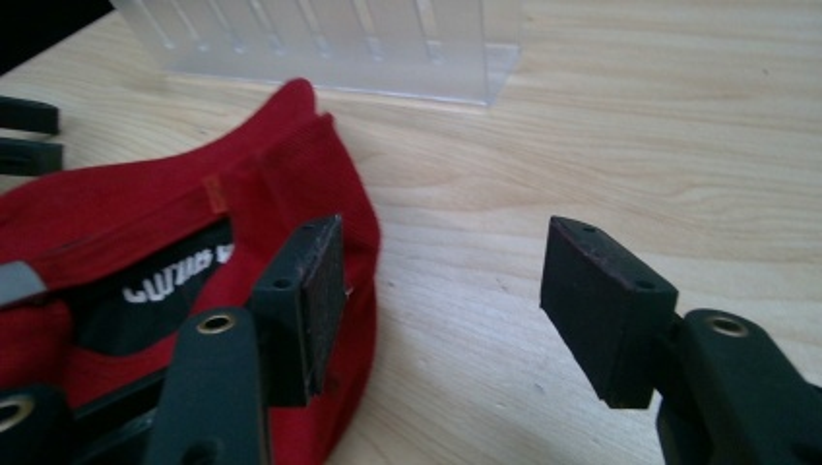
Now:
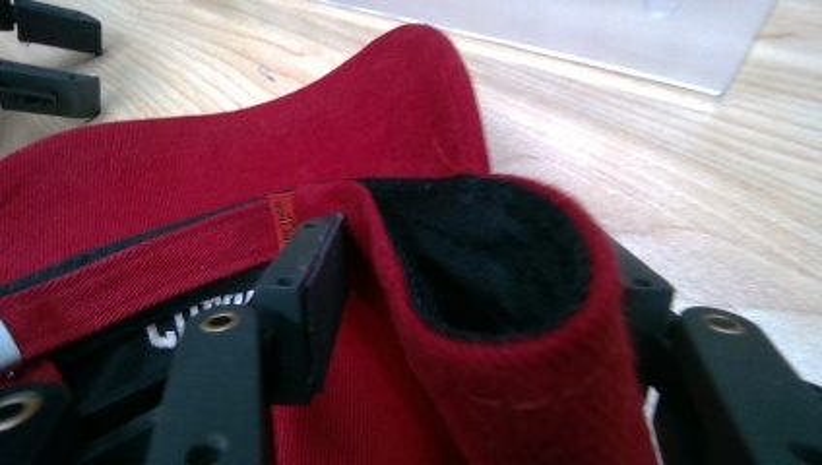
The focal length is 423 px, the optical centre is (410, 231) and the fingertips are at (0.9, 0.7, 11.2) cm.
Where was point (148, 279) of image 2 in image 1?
[126, 247]
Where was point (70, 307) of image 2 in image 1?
[70, 267]
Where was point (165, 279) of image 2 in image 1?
[138, 246]
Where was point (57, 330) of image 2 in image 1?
[65, 279]
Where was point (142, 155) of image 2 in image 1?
[109, 186]
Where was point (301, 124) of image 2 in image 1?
[227, 154]
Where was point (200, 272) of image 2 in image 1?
[163, 238]
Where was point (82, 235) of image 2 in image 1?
[74, 231]
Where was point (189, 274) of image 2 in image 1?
[154, 240]
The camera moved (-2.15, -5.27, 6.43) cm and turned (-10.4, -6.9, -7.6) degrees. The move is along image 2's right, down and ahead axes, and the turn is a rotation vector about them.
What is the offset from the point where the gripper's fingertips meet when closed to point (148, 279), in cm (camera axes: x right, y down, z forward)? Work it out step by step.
In image 1: (126, 247)
Lens distortion: small
With the camera's turn undone = (126, 247) rotated by (10.4, 6.9, 7.6) degrees = (196, 139)
Parallax in y = 139 - 279 = -140 px
Pixels from centre = 139 - 231 = -92 px
Depth = (focal length * move down - pixels from centre * move ahead) / parallax = (423 * (-5.27) - (-92) * 6.43) / (-140) = (-2229.21 - (-591.56)) / (-140) = -1637.65 / (-140) = 11.7 cm
Right of the camera = (x - centre x) * depth / focal length = (148 - 410) * 11.7 / 423 = -7.2 cm
Down from the camera = (y - centre y) * depth / focal length = (279 - 231) * 11.7 / 423 = 1.3 cm
From the fingertips = (right, down, depth) - fingertips = (-7.2, 1.3, 11.7) - (0.9, 0.7, 11.2) = (-8.1, 0.6, 0.5) cm
Between the fingers? no
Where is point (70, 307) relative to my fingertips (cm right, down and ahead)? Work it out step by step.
In image 1: (70, 267)
Lens distortion: small
With the camera's turn undone = (70, 267) rotated by (10.4, 6.9, 7.6) degrees = (147, 151)
Parallax in y = 151 - 307 = -156 px
Pixels from centre = 151 - 231 = -80 px
Depth = (focal length * move down - pixels from centre * move ahead) / parallax = (423 * (-5.27) - (-80) * 6.43) / (-156) = (-2229.21 - (-514.4)) / (-156) = -1714.81 / (-156) = 11.0 cm
Right of the camera = (x - centre x) * depth / focal length = (70 - 410) * 11.0 / 423 = -8.8 cm
Down from the camera = (y - centre y) * depth / focal length = (307 - 231) * 11.0 / 423 = 2.0 cm
From the fingertips = (right, down, depth) - fingertips = (-8.8, 2.0, 11.0) - (0.9, 0.7, 11.2) = (-9.7, 1.3, -0.2) cm
Between the fingers? no
